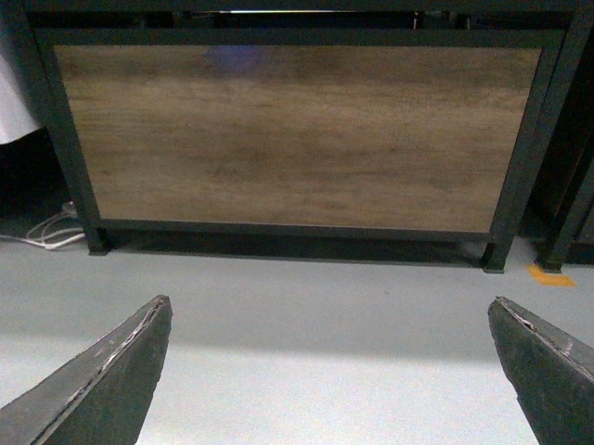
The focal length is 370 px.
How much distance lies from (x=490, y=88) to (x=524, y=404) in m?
0.790

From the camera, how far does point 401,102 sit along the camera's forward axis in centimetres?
75.2

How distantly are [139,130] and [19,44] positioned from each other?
10.81 inches

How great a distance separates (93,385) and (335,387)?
0.658m

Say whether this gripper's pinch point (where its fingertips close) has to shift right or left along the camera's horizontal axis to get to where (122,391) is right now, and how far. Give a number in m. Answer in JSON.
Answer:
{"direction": "left", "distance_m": 0.044}

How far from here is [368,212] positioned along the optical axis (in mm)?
884

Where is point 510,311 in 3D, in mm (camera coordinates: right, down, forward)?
(53, 21, 91)

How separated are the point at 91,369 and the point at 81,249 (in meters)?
1.142

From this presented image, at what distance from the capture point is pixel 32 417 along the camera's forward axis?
0.060 m

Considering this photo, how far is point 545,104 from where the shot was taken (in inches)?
29.12

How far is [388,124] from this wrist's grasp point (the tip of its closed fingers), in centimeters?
73.9

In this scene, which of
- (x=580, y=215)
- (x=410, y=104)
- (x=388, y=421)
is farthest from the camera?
(x=580, y=215)

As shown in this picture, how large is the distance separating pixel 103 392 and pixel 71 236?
1.224 meters

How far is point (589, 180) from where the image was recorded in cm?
85.0

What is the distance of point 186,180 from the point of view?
870 mm

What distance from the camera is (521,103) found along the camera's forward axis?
73.9cm

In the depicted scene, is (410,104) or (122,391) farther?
(410,104)

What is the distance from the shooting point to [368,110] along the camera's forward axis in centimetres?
76.3

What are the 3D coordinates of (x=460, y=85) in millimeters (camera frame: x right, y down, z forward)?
(327, -281, 731)

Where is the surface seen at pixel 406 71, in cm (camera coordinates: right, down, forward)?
(21.5, -30.5, 72.3)

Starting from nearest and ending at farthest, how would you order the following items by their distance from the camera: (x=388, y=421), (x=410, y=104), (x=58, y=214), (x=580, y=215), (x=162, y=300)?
1. (x=162, y=300)
2. (x=388, y=421)
3. (x=410, y=104)
4. (x=580, y=215)
5. (x=58, y=214)

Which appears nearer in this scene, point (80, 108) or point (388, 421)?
point (388, 421)

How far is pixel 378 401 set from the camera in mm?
636

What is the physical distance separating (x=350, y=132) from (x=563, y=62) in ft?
1.384

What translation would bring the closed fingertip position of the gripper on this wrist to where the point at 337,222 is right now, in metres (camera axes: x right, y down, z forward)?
(0.092, -0.032, 0.804)

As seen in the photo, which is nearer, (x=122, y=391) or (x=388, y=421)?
(x=122, y=391)

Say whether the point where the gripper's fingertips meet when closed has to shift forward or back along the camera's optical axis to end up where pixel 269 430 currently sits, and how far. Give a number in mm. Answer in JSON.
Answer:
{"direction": "forward", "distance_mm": 490}
